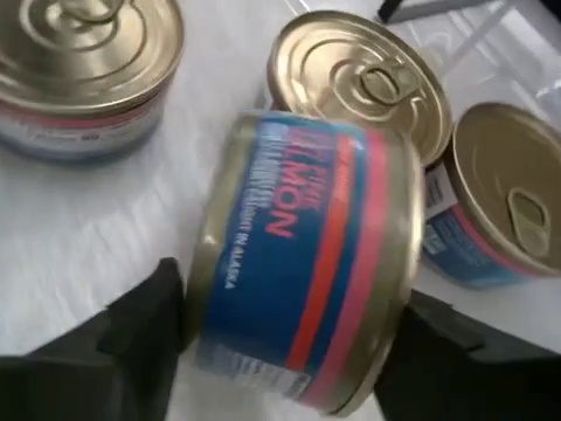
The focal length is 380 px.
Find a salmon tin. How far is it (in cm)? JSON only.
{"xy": [300, 252], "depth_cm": 8.2}
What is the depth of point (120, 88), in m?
0.130
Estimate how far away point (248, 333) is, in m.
0.085
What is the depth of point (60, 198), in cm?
15.4
